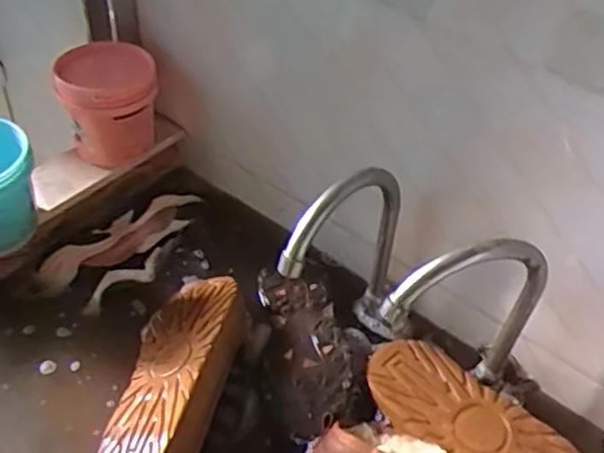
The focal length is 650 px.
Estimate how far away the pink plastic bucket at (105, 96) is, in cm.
83.9
